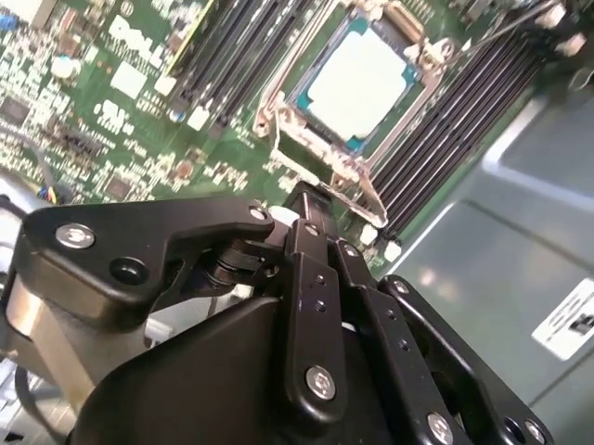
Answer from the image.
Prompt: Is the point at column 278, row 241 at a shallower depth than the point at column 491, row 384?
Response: No.

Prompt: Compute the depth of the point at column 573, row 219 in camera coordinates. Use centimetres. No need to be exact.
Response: 16 cm.

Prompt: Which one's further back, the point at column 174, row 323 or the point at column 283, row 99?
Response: Looks like the point at column 174, row 323.

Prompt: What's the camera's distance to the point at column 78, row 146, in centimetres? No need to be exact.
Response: The camera is 19 cm from the point at column 78, row 146.

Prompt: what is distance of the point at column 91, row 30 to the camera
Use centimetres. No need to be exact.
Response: 17 cm, roughly.

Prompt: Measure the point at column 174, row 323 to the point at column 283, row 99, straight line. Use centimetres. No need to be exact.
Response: Close to 17 cm.

